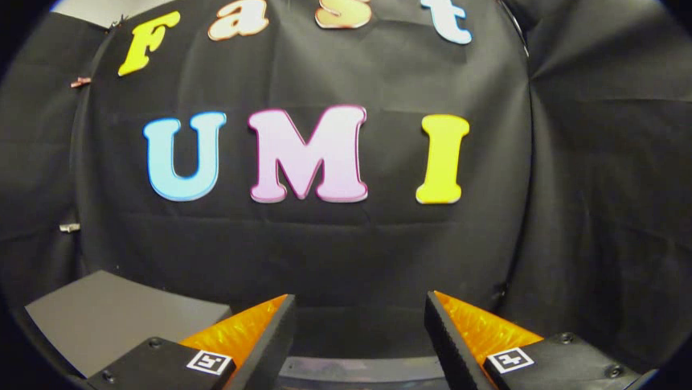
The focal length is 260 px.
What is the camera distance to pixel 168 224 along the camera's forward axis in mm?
754

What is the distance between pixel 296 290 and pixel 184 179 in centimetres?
55.5

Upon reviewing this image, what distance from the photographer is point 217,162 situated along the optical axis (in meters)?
0.720

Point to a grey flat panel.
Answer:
[116, 316]

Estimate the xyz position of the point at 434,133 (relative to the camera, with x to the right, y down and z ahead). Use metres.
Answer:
(0.257, -0.208, 0.709)

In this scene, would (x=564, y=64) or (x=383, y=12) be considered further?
(x=383, y=12)

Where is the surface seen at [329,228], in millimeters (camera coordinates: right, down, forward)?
(-51, 114, 760)

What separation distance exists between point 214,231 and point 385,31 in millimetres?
919

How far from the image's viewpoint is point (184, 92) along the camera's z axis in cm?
67.8

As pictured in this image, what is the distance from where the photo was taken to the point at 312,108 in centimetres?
70.0

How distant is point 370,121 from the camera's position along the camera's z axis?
705mm

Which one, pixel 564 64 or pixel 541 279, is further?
pixel 541 279

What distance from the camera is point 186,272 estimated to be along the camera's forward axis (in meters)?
0.785

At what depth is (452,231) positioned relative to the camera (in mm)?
760

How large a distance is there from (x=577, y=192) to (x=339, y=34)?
921 mm

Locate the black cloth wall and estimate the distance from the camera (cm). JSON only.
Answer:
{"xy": [325, 248], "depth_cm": 77.1}

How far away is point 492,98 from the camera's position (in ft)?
2.244

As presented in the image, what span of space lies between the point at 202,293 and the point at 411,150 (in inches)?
36.75
